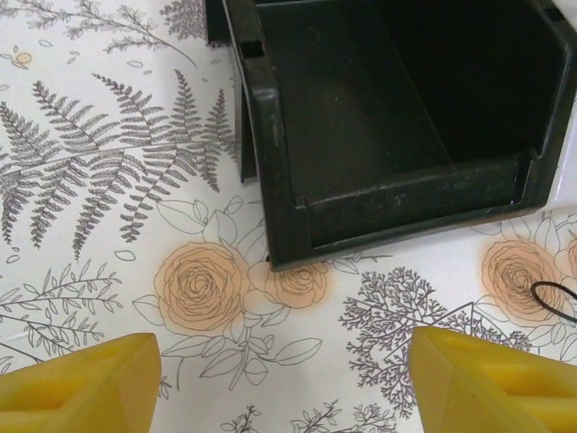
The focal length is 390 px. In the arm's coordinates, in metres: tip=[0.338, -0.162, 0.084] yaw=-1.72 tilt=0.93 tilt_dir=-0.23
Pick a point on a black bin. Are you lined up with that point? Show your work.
Black bin: at (406, 93)
Where the gripper would land if lowered straight down: (263, 371)
Gap right in the picture ~ 0.078 m
Gap up in the picture ~ 0.144 m
Picture right, in the arm's axes = (cos(yaw), sin(yaw)) = (cos(-1.72), sin(-1.72)) = (-0.149, -0.989)
Picture up, in the arm's axes = (-sin(yaw), cos(yaw)) = (0.989, -0.149)
Move = gap right * picture right + gap up * picture up = 0.078 * (-0.149, -0.989) + 0.144 * (0.989, -0.149) = (0.131, -0.099) m
New position = tip + move = (0.338, -0.162) + (0.131, -0.099) = (0.469, -0.261) m
Length of the move = sqrt(0.131**2 + (-0.099)**2) = 0.164 m
Lined up (within 0.02 m)? 0.164 >= 0.02, so no
